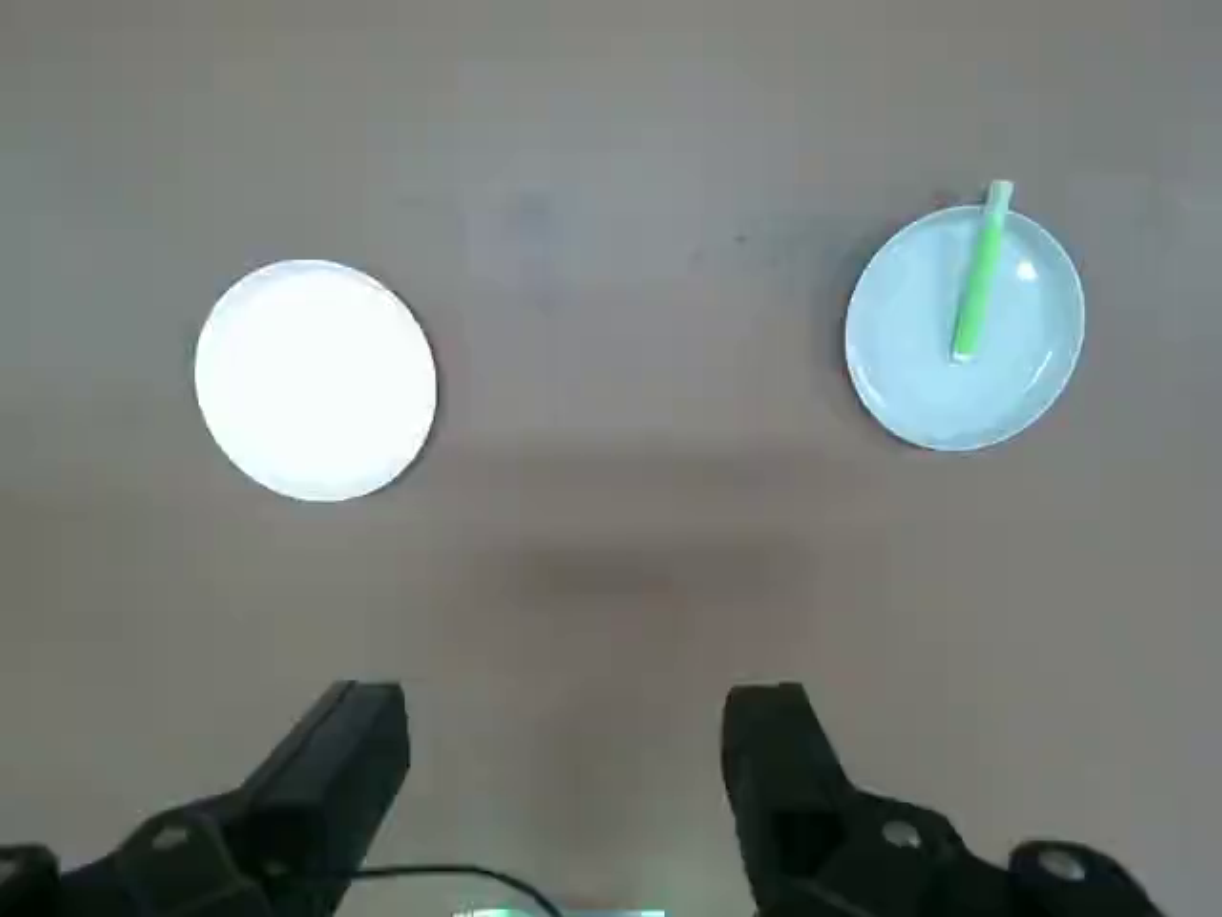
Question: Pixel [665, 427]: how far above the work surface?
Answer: 0 centimetres

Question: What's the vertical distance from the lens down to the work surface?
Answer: 59 centimetres

